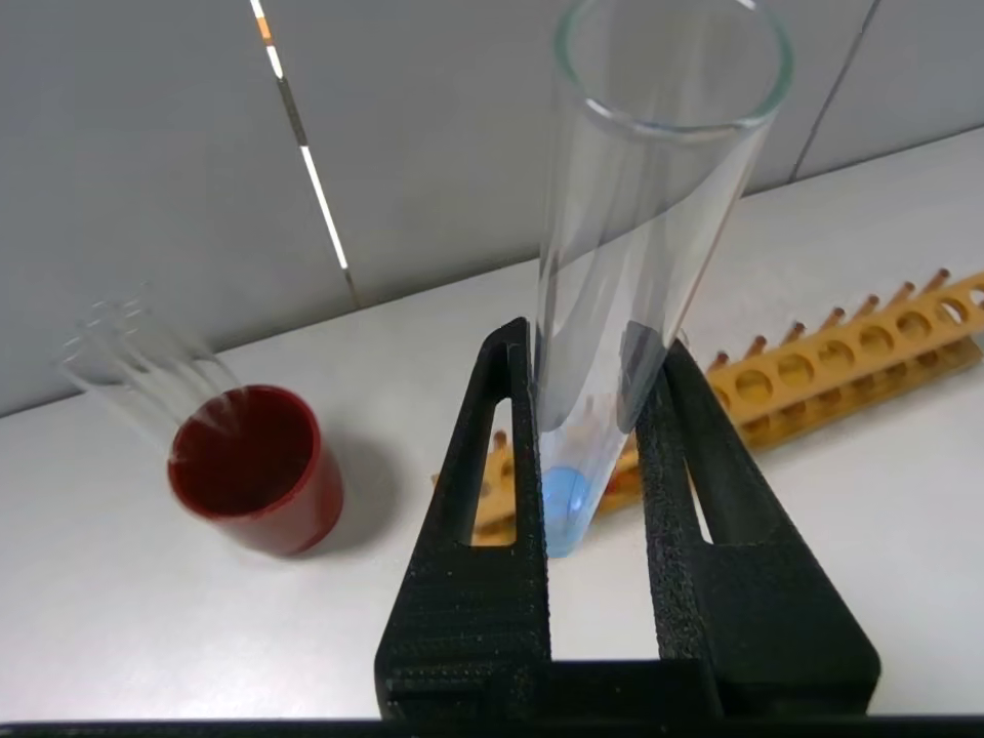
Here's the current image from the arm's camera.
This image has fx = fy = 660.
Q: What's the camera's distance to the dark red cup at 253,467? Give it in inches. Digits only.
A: 16.4
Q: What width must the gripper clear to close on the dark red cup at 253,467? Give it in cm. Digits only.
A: 10.5
